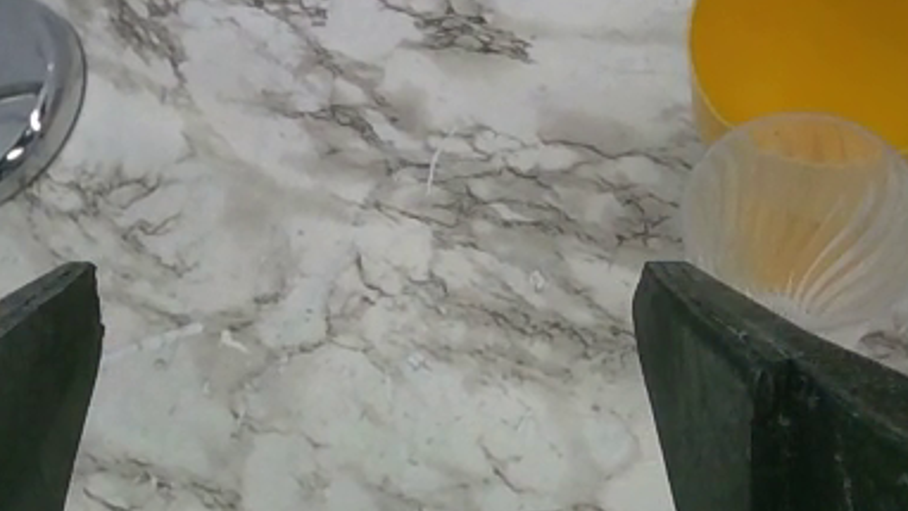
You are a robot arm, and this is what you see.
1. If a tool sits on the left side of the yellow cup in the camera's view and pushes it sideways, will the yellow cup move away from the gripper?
yes
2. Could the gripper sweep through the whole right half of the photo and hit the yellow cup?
yes
